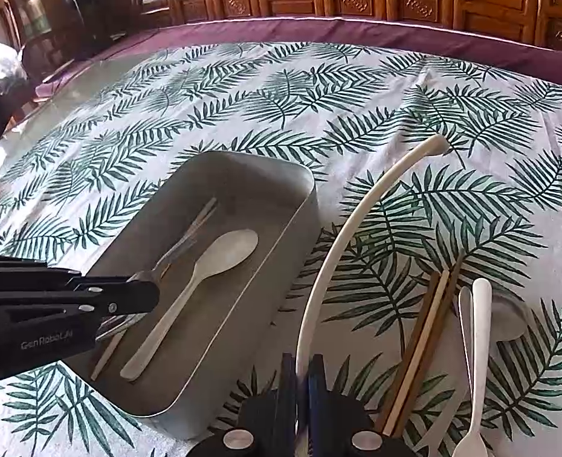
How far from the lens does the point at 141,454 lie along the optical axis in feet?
0.647

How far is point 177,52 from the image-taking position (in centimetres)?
73.2

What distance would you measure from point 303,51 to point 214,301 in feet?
1.632

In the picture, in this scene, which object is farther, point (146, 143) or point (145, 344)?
point (146, 143)

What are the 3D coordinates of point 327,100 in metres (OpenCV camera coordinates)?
(0.057, -0.164, 0.453)

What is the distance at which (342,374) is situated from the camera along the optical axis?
0.217m

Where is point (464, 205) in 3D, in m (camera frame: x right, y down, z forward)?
(0.159, -0.024, 0.297)

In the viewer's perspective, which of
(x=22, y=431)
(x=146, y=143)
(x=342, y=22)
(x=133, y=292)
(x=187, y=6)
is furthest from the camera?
(x=187, y=6)

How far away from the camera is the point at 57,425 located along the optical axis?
216 mm

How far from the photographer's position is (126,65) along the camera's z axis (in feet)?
2.516

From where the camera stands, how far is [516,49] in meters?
0.808

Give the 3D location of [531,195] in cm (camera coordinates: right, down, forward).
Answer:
(23.4, -3.8, 29.4)

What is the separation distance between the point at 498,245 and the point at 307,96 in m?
0.313

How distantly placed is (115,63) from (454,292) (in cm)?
92.4

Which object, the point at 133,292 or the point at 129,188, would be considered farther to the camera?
the point at 129,188

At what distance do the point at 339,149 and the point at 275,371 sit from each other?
237 mm

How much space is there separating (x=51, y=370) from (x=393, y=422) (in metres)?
0.267

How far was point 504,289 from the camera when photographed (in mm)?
234

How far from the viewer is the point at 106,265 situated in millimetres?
255

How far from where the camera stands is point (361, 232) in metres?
0.295

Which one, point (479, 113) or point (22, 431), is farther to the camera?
point (479, 113)

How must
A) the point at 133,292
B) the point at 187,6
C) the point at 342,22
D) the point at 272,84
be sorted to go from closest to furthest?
the point at 133,292 < the point at 272,84 < the point at 342,22 < the point at 187,6

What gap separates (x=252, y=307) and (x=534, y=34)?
46.73 inches
